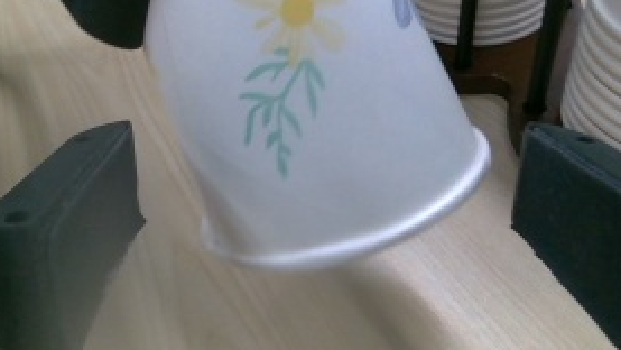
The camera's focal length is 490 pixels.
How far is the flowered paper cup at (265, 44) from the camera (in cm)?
9.7
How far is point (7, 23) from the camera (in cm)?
35.8
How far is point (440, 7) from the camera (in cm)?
21.6
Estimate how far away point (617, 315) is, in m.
0.069
